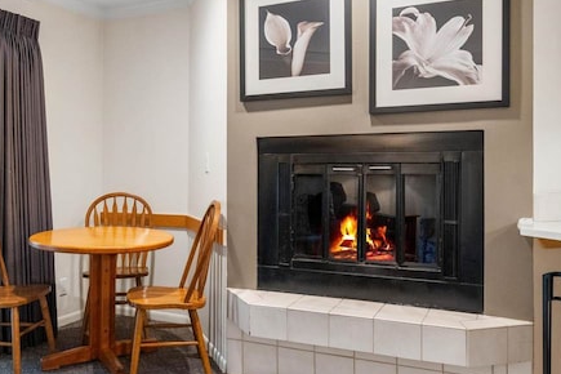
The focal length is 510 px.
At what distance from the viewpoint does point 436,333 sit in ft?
7.36

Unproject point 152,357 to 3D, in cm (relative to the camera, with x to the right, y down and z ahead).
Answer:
(-76, 101, 300)

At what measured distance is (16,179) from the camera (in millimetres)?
3049

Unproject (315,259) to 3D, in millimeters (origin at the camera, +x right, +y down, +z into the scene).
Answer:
(173, 372, 2664)

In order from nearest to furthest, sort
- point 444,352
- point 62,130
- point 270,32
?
point 444,352
point 270,32
point 62,130

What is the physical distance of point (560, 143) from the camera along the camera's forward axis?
2357mm

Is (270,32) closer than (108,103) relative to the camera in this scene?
Yes

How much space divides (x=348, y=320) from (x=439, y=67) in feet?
4.01

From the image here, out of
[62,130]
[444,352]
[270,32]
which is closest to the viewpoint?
[444,352]

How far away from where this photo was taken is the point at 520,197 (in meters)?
2.34

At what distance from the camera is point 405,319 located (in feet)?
7.60

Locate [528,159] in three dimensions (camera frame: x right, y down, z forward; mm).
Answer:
(1057, -121, 2327)

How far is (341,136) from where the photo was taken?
2.59 m

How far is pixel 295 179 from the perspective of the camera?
106 inches

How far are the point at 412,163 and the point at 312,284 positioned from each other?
78cm

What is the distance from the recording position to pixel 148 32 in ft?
12.3

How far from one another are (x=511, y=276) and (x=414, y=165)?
2.07 ft

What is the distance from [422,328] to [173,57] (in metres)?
2.51

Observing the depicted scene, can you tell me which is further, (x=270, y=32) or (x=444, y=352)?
(x=270, y=32)

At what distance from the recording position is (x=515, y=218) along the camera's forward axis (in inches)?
92.4

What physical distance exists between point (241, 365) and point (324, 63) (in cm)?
163

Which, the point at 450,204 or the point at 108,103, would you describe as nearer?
the point at 450,204

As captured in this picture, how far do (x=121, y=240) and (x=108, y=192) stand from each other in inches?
54.4
